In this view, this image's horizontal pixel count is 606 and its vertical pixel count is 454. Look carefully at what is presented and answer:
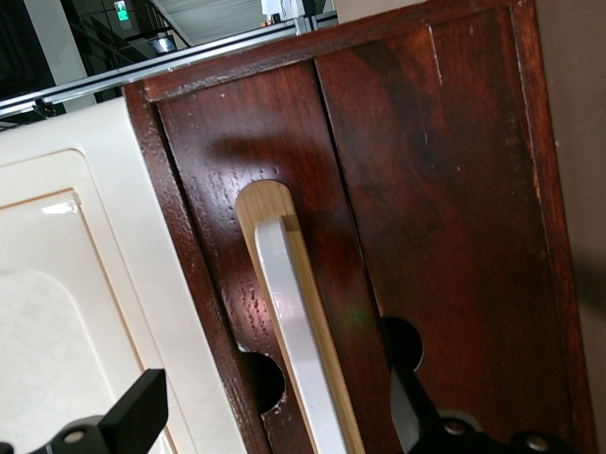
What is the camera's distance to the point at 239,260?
203mm

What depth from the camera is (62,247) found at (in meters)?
0.197

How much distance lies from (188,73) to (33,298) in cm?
14.4

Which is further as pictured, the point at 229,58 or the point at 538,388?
the point at 538,388

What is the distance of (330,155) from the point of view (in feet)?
0.637

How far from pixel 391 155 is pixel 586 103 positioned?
0.089 m

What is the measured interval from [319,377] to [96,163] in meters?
0.152

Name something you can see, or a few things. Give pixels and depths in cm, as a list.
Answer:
- white handle [297, 344]: 17.7 cm

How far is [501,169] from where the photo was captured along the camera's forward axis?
7.82 inches

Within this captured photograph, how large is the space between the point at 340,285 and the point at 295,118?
9.1 cm

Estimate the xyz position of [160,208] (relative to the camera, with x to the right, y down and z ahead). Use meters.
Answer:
(-0.073, -0.009, 0.195)

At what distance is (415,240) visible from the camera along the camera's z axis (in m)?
0.204

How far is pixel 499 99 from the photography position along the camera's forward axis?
0.629ft

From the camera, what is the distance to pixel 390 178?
197 mm

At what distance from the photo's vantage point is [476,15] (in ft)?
0.595

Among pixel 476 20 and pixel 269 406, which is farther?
pixel 269 406

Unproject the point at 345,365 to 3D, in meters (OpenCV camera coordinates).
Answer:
(0.024, 0.079, 0.216)

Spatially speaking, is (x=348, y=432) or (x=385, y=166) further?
(x=348, y=432)
